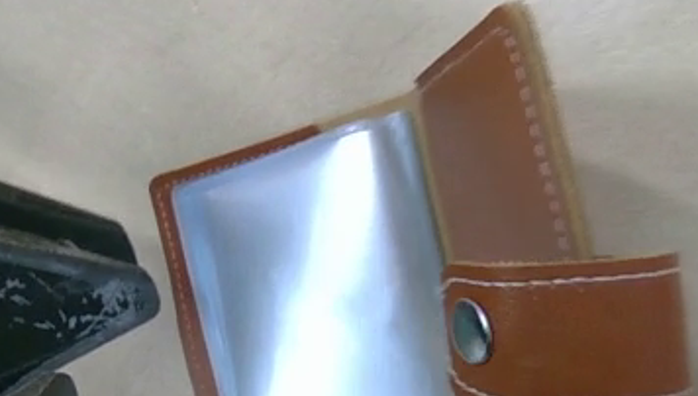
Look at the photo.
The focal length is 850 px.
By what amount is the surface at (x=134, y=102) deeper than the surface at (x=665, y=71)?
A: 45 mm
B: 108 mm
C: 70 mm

C: 70 mm

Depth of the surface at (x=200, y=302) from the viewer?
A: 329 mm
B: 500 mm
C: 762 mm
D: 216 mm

D: 216 mm

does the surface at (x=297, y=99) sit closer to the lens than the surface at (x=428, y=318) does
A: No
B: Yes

A: No

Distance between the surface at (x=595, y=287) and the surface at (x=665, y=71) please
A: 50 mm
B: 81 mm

B: 81 mm

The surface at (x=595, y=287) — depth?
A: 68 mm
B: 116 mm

B: 116 mm

